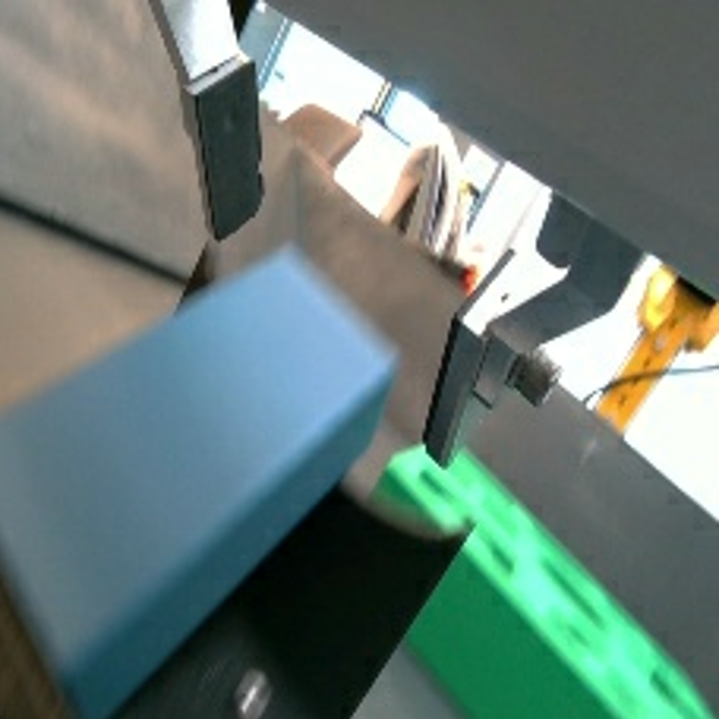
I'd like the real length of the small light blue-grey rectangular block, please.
around 0.103 m

